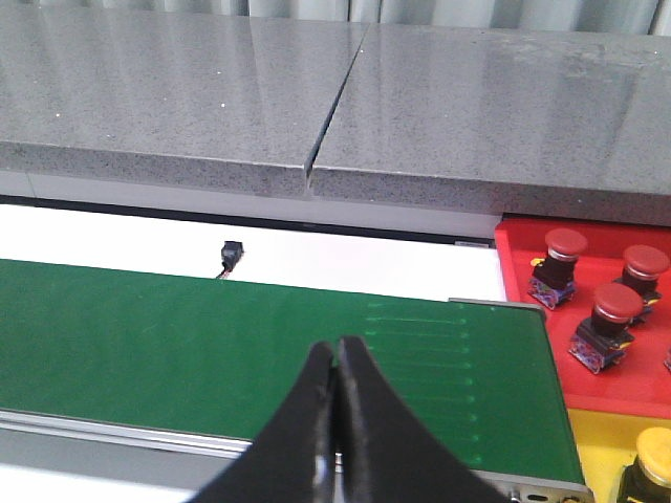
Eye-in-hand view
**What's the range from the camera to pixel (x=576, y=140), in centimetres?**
61.7

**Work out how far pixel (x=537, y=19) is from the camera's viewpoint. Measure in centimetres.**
104.6

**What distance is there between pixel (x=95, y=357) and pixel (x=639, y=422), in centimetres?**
40.9

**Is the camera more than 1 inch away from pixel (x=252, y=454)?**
yes

